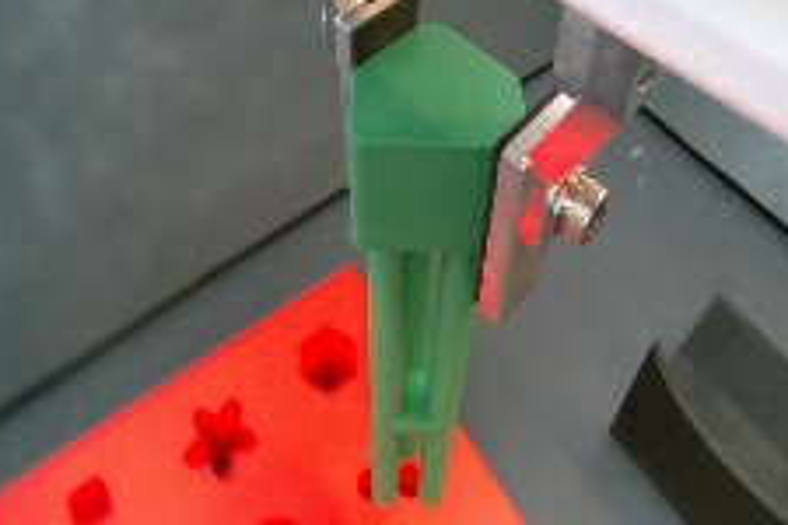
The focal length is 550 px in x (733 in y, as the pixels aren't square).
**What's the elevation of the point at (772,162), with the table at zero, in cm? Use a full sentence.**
Measured up from the table, the point at (772,162) is at 2.8 cm.

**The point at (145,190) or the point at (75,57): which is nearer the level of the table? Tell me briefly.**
The one that's lower is the point at (145,190).

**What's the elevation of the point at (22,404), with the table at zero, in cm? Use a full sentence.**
Relative to the table, the height of the point at (22,404) is 0.0 cm.

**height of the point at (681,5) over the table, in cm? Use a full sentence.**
Measured up from the table, the point at (681,5) is at 28.4 cm.

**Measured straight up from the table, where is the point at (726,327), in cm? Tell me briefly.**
The point at (726,327) is 2.9 cm above the table.

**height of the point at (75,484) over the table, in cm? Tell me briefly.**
The point at (75,484) is 4.9 cm above the table.

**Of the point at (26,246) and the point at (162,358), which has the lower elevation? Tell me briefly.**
The one that's lower is the point at (162,358).

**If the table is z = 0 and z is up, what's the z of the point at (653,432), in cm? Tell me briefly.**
The point at (653,432) is 3.1 cm above the table.

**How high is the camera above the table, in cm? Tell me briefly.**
The lens's height over the table is 31.8 cm.

